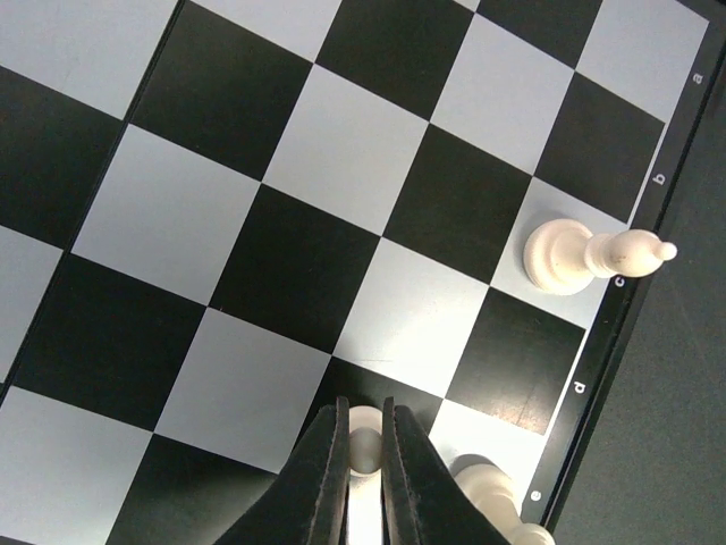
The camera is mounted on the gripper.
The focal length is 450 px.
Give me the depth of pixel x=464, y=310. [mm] 112 millimetres
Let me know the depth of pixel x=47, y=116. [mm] 94 millimetres
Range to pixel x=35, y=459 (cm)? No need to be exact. 10 centimetres
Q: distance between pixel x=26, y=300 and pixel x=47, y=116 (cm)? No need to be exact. 4 centimetres
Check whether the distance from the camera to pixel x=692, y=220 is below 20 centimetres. Yes
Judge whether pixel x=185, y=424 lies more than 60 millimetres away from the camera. Yes
